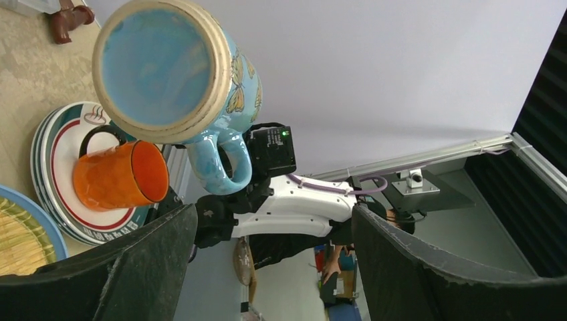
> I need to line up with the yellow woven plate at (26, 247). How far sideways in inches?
left by 9.9 inches
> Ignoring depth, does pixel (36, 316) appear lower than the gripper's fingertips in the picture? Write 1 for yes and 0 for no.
1
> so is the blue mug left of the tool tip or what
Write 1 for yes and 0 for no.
1
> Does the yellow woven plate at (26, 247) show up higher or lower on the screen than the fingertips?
lower
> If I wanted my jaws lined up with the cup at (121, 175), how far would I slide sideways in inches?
left by 7.7 inches
